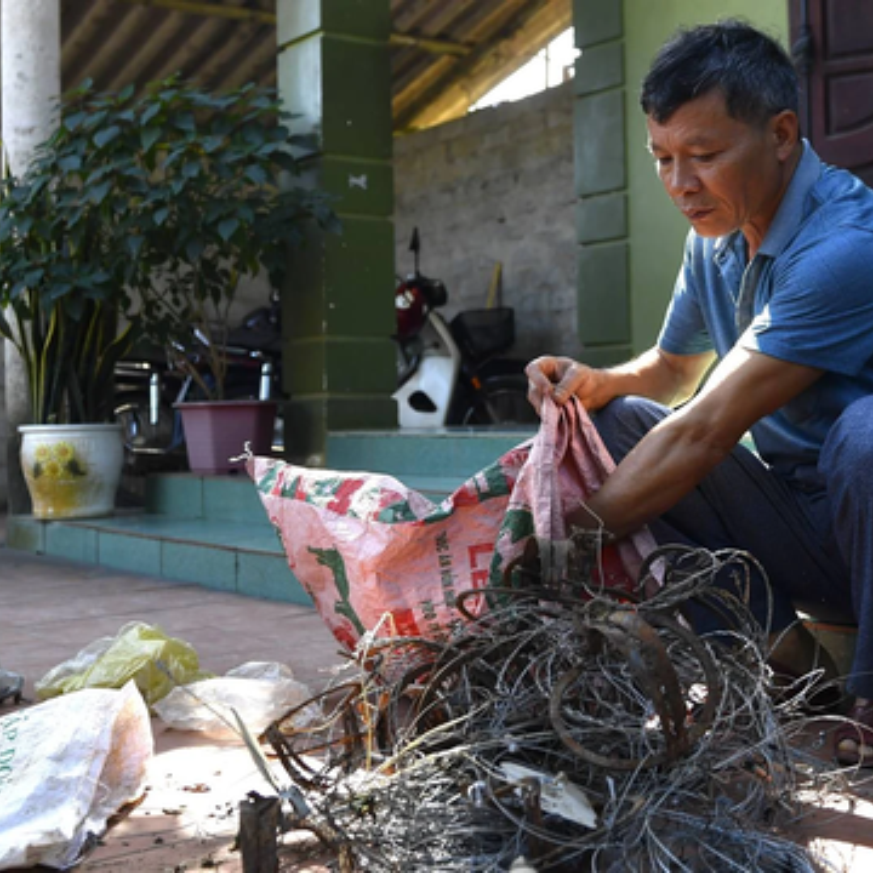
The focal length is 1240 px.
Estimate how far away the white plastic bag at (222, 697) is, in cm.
225.6
